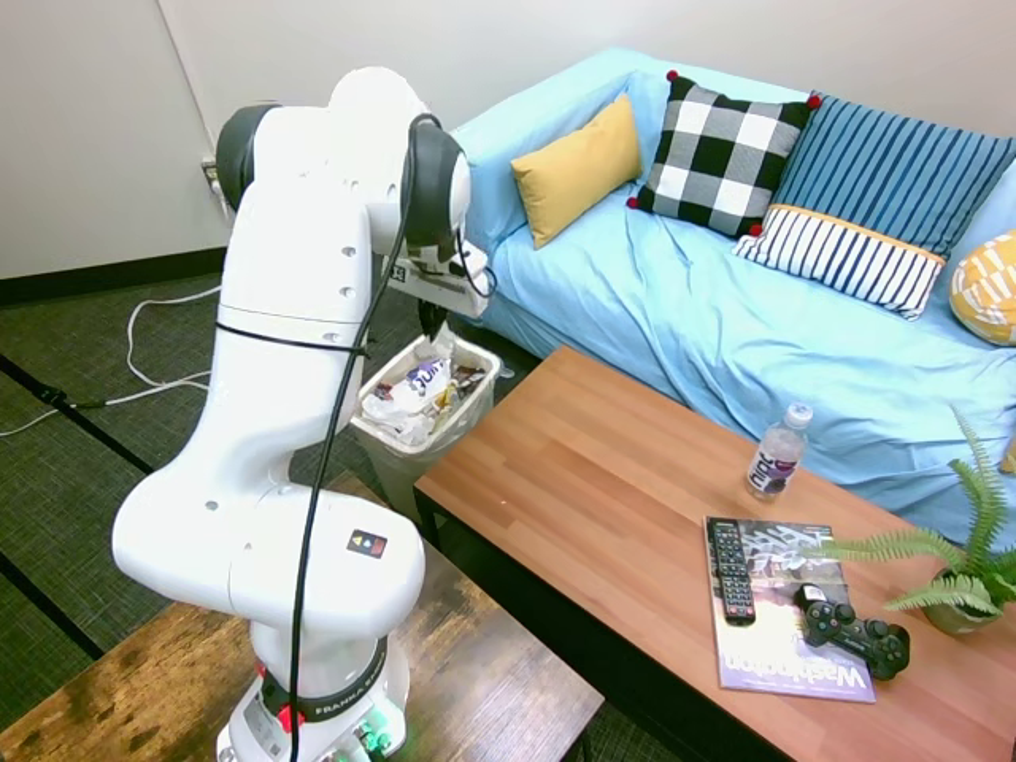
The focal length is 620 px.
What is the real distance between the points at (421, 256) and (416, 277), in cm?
17.5
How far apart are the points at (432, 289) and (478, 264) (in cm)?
10.3
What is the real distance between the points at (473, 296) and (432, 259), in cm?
14.2
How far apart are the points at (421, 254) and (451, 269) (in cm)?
11.3
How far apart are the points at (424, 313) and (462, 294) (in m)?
0.108
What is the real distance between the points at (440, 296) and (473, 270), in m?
0.093
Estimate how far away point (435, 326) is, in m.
1.149
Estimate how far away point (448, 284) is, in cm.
107.5
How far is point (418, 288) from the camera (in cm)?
110.6
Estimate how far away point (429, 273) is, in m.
1.061
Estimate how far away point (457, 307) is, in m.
1.090
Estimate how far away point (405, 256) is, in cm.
93.2
